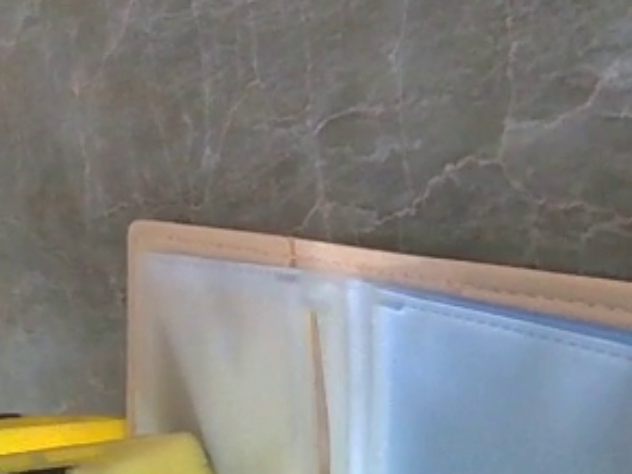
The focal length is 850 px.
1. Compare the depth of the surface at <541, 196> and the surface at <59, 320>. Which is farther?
The surface at <59, 320>.
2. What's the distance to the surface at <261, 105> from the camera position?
16.6 centimetres.
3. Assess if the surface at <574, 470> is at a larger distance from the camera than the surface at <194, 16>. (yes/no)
No.
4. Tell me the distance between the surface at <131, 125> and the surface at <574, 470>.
14.0 centimetres.
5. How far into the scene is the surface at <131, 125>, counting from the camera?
21.0 centimetres.
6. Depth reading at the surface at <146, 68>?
20.2 centimetres.
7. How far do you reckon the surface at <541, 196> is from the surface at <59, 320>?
17.8 centimetres.
